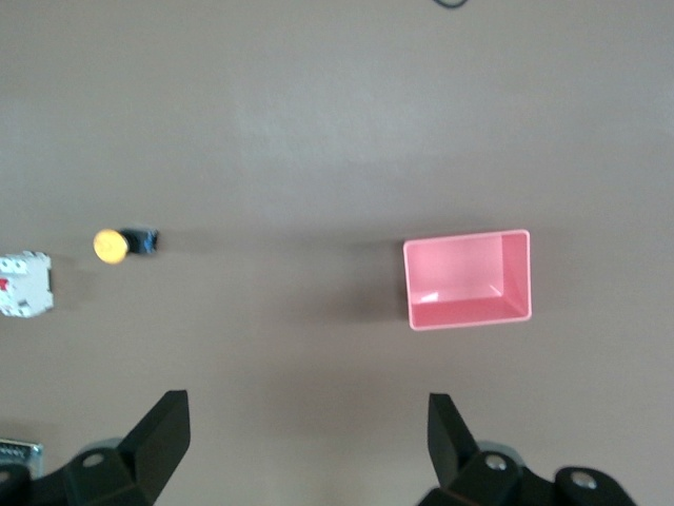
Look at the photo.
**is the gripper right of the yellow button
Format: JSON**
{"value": true}

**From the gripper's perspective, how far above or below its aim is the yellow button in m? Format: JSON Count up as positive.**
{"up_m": 0.032}

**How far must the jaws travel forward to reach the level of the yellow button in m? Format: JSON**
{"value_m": 0.322}

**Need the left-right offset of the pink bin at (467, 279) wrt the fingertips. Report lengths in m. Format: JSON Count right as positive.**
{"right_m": 0.184}

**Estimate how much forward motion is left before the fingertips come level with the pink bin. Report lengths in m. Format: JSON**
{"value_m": 0.379}

